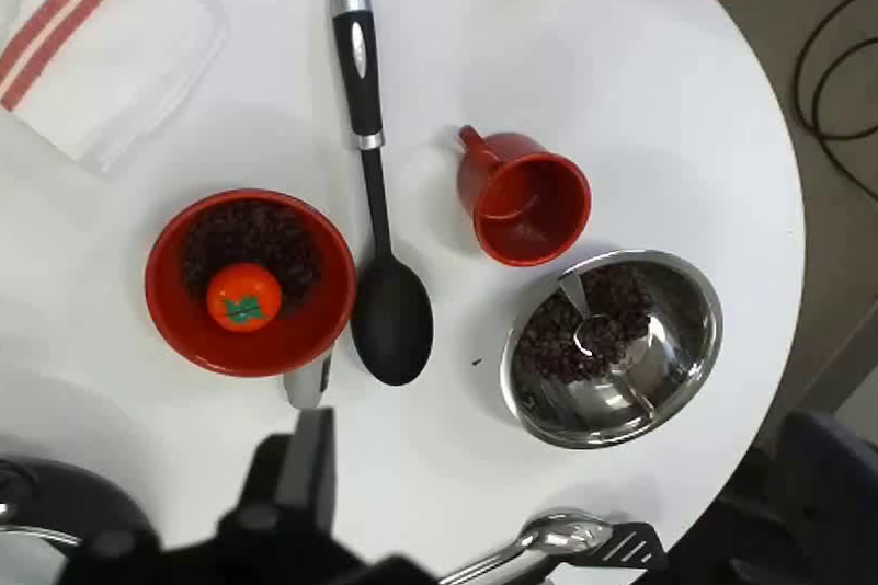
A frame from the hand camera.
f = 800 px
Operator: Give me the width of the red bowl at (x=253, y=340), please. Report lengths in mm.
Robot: 165 millimeters
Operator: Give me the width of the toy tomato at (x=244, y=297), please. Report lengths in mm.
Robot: 61 millimeters
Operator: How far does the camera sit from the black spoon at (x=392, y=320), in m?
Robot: 0.693 meters
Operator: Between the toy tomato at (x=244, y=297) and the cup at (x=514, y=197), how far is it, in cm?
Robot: 23.2 centimeters
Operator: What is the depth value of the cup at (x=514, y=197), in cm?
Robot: 65.2 centimeters
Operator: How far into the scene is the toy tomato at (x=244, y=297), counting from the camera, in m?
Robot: 0.647 meters
